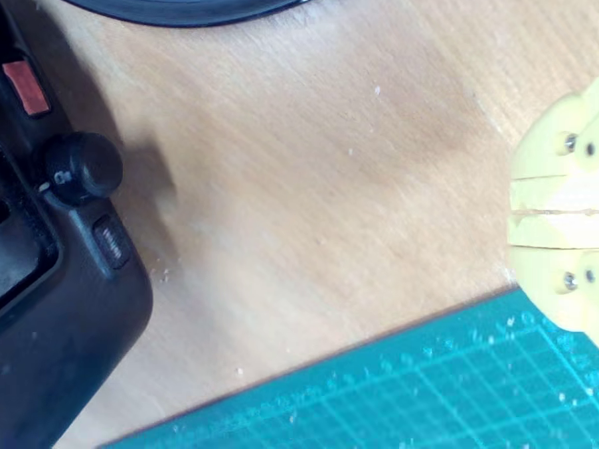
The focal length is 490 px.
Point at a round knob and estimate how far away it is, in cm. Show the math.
Pixel: (83, 165)
Endpoints: (48, 178), (119, 156)
Size in the image = √((119 − 48)² + (178 − 156)²) = 74 px
True size ≈ 3.6 cm
Depth = focal length × true size ÷ size in the image = 490 × 3.6 ÷ 74 = 23.8 cm
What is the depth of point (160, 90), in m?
0.279
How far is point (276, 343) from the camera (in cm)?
33.4
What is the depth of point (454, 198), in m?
0.247
